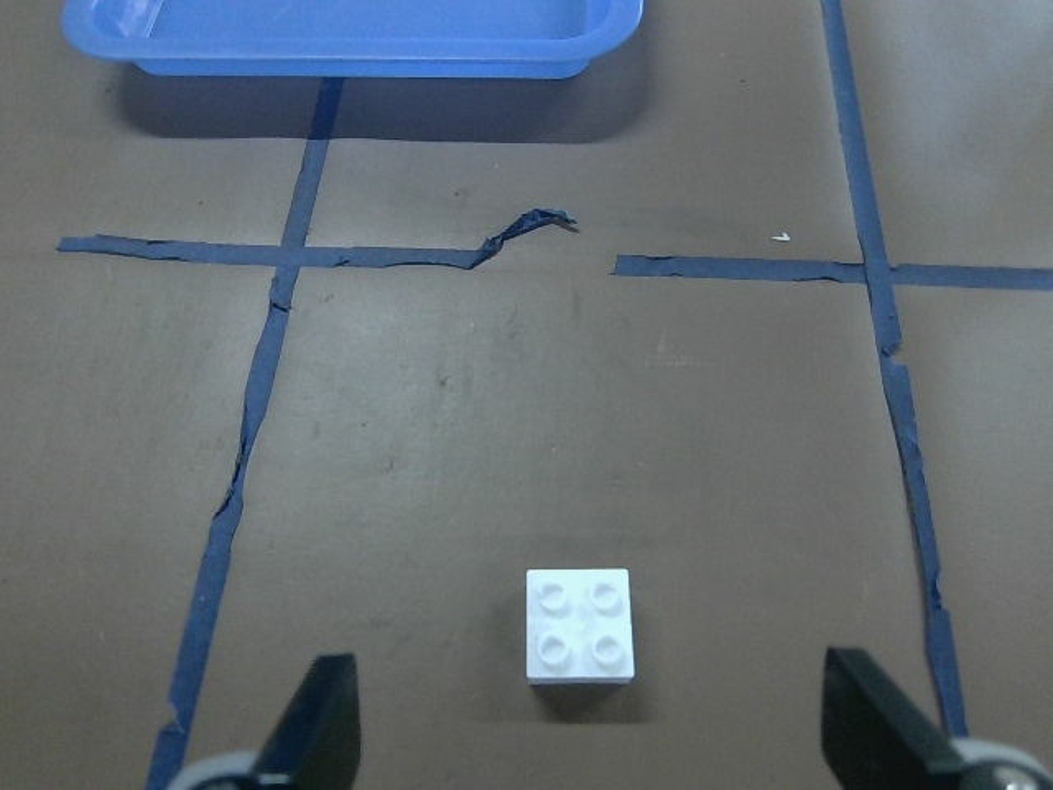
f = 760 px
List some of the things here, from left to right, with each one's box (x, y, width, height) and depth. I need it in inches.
1. blue tape: [58, 209, 518, 61], 12.6 in
2. blue plastic tray: [63, 0, 580, 79], 14.7 in
3. blue tape: [146, 79, 196, 711], 9.2 in
4. white toy brick: [526, 568, 109, 117], 9.0 in
5. blue tape: [614, 255, 439, 36], 12.2 in
6. blue tape: [821, 0, 146, 737], 12.0 in

